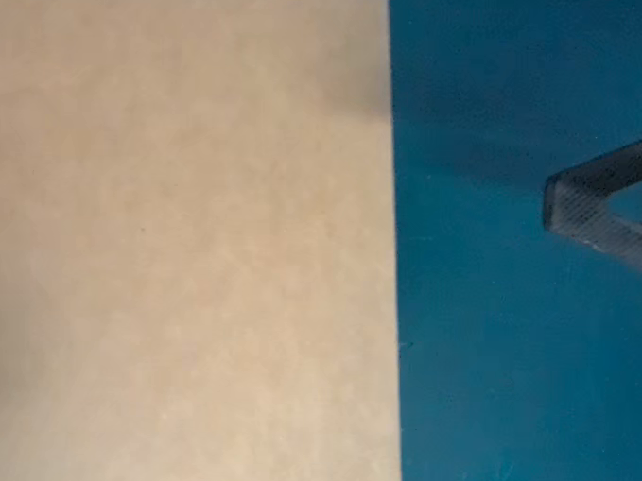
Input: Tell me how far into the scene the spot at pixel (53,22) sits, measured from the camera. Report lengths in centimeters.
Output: The camera depth at the spot at pixel (53,22) is 14.3 centimeters.
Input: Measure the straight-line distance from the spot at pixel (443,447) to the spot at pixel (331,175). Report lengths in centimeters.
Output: In the real scene, the spot at pixel (443,447) and the spot at pixel (331,175) are separated by 9.8 centimeters, point to point.
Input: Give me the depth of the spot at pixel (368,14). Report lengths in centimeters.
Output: From the viewpoint of this photo, the spot at pixel (368,14) is 22.0 centimeters away.
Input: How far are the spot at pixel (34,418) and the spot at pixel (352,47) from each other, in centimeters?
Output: In the real scene, the spot at pixel (34,418) and the spot at pixel (352,47) are separated by 14.2 centimeters, point to point.
